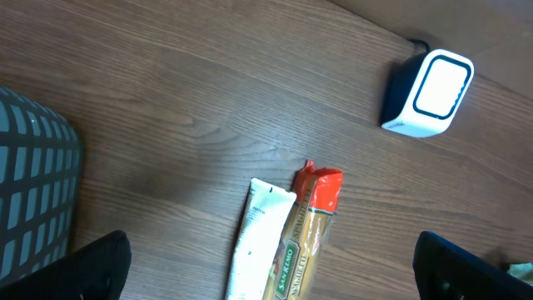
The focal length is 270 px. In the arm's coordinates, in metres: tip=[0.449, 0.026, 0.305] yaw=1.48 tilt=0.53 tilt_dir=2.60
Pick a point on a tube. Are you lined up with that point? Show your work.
Tube: at (271, 201)
Going straight down, the gripper lands at: (214, 177)
Error right in the image ~ 0.078 m
Error up in the image ~ -0.033 m
Image right, in the arm's axes = (cos(yaw), sin(yaw)) = (cos(1.48), sin(1.48)) = (0.091, 0.996)
Image up, in the arm's axes = (-sin(yaw), cos(yaw)) = (-0.996, 0.091)
Move = error right * image right + error up * image up = 0.078 * (0.091, 0.996) + (-0.033) * (-0.996, 0.091) = (0.040, 0.075) m
Target = tip + move = (0.449, 0.026) + (0.040, 0.075) = (0.489, 0.101) m
Distance to move = sqrt(0.040**2 + 0.075**2) = 0.085 m
Lined up (within 0.02 m)? 0.085 >= 0.02, so no
